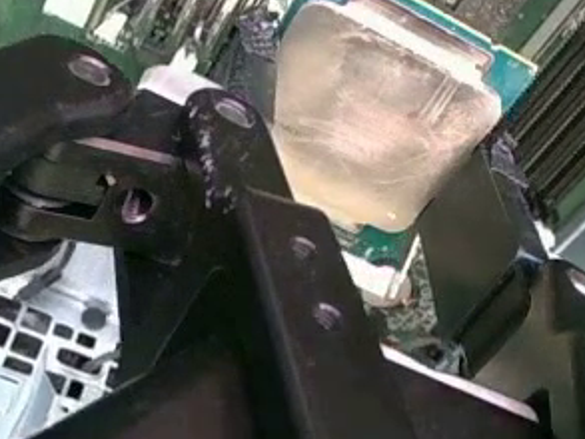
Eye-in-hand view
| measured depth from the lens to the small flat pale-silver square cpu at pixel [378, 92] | 14.1 cm. |
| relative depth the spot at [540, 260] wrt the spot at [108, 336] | -21.7 cm. |
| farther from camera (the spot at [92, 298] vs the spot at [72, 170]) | The spot at [92, 298]. |
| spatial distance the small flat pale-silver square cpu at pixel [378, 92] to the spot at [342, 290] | 6.4 cm. |
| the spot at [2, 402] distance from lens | 29.6 cm. |
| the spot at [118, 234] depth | 10.7 cm. |
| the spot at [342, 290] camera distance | 8.5 cm. |
